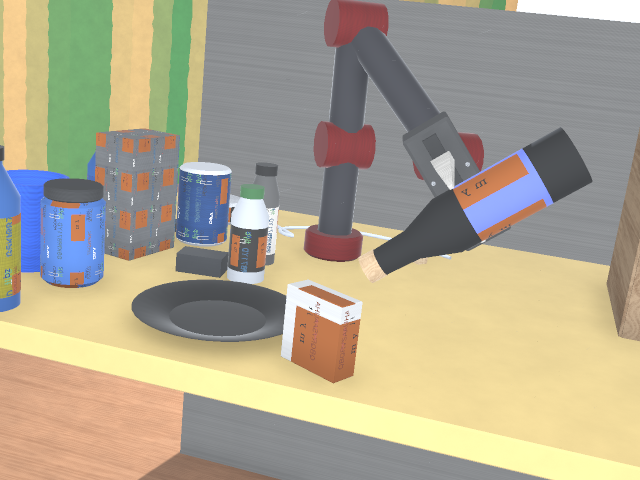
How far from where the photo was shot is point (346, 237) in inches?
42.97

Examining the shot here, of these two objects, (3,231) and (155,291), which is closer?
(3,231)

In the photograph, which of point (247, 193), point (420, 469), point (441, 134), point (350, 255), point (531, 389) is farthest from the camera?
point (420, 469)

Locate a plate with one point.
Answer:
[212, 310]

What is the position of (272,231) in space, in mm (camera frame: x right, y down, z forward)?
(-64, -11, 1032)

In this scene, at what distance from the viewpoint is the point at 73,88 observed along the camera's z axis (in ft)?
13.141

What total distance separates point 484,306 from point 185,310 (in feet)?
1.243

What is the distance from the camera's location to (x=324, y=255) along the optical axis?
108.8 centimetres

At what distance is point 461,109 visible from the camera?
136.4 cm

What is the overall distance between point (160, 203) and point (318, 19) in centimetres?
55.3

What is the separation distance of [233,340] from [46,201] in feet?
0.940

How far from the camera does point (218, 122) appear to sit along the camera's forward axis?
1.499m

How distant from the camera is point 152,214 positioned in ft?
3.348

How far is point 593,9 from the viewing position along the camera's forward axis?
450.6 centimetres

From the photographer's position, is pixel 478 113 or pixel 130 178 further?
pixel 478 113

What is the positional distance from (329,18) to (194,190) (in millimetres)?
301

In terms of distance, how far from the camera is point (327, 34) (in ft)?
3.461

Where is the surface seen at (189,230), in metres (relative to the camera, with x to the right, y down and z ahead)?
(-0.185, -0.013, 1.088)
